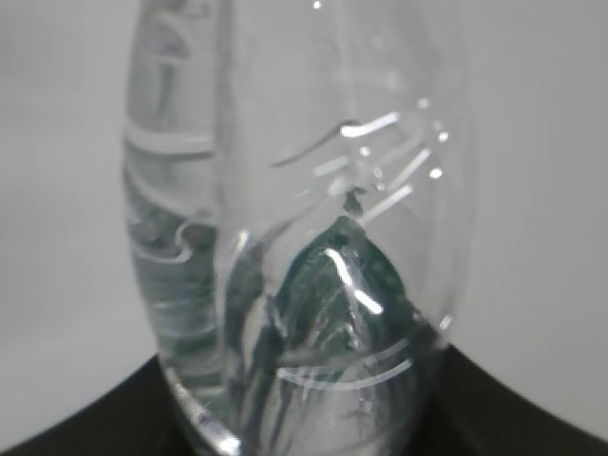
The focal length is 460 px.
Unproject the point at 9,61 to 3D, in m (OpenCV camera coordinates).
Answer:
(-0.151, -0.076, 0.239)

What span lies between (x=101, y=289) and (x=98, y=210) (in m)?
0.055

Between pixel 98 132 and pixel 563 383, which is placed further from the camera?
pixel 563 383

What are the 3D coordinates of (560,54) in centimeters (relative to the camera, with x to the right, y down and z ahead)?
(20.7, -12.7, 38.2)

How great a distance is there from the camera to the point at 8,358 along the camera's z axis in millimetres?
255

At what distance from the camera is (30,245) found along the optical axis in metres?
0.261

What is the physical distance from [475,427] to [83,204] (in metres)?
0.282

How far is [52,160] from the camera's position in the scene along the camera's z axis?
0.879ft

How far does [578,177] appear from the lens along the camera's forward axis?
1.253 feet

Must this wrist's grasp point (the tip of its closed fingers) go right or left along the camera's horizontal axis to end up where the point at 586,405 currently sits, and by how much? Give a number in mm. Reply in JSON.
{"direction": "right", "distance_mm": 230}

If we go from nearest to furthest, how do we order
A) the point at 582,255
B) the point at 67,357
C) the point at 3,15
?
1. the point at 3,15
2. the point at 67,357
3. the point at 582,255

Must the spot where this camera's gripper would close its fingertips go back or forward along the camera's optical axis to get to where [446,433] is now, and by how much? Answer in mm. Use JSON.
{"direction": "back", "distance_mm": 56}

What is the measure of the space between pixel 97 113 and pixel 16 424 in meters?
0.187

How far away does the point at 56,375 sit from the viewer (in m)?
0.288

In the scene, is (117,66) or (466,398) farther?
(117,66)

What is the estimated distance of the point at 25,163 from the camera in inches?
9.96

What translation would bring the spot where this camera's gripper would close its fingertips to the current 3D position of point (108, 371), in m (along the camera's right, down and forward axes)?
(-0.138, 0.088, 0.209)

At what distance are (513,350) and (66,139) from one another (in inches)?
14.58

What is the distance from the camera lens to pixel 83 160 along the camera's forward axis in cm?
28.8

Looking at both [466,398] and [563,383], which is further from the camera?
[563,383]

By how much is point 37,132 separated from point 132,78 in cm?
7.9

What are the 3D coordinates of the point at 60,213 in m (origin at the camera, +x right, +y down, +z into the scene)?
(-0.145, 0.001, 0.277)

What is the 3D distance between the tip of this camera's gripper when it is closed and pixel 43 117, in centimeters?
21.5

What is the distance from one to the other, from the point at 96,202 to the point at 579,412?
407 mm

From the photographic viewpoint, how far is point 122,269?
0.332 m

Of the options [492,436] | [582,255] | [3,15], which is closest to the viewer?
[492,436]

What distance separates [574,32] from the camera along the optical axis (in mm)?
383
